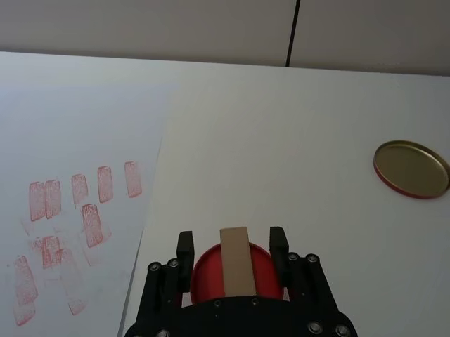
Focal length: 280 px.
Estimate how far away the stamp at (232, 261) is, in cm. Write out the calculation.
Real span ≈ 1.6 cm
Opposite edges: (222, 263), (251, 260)
Apparent span = √((251 − 222)² + (263 − 260)²) = 29 px
Distance = focal length × real span / apparent span = 280 × 1.6 / 29 = 15.4 cm
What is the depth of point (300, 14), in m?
0.32
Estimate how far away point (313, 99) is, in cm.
32.1
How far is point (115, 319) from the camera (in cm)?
18.2
